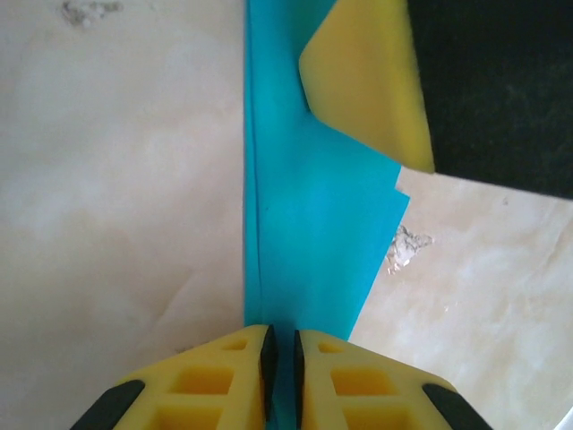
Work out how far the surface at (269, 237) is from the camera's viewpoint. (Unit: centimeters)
8.9 cm
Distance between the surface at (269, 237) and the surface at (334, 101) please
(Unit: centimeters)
3.6 cm
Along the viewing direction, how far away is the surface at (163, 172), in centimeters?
8.2 cm
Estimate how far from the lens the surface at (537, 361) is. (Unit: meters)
0.126 m
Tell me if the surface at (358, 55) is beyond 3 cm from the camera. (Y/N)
Y
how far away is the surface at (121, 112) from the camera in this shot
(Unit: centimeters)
7.8 cm
